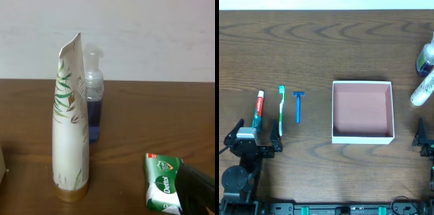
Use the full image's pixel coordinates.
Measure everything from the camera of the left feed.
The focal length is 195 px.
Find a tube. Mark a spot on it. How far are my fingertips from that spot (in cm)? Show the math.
Where the fingertips would meet: pixel (79, 178), depth ≈ 9.5 cm
Tube: pixel (70, 120), depth ≈ 20.0 cm
Ahead = object depth - fingertip depth = 20.0 - 9.5 = 10.5 cm
Right of the fingertips ≈ -0.9 cm
Down from the fingertips ≈ -2.1 cm
Total distance = √(ahead² + right² + down²) = √(10.5² + (-0.9)² + (-2.1)²) = 10.7 cm
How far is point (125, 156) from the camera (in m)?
0.341
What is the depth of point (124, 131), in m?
0.399
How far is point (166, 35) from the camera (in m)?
0.556
